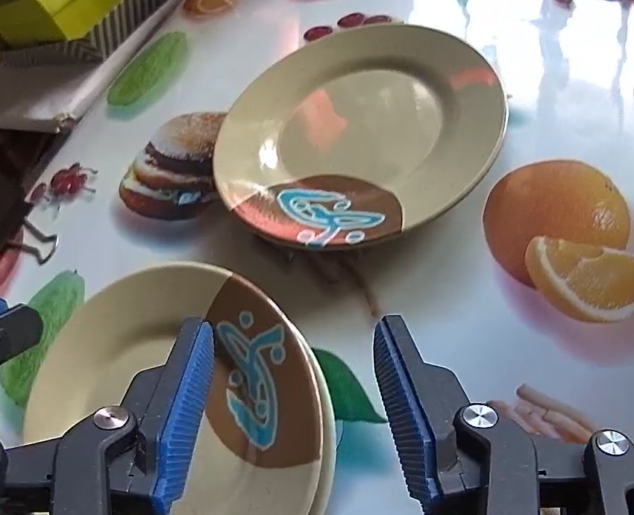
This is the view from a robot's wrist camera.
camera to the surface at 452,104 distance pls

20.4 cm

Hey, which is nearer the camera, the surface at 17,469 or the surface at 20,372?

the surface at 17,469

Measure how far the surface at 20,372 and the surface at 114,316 are from each other.

10.1 cm

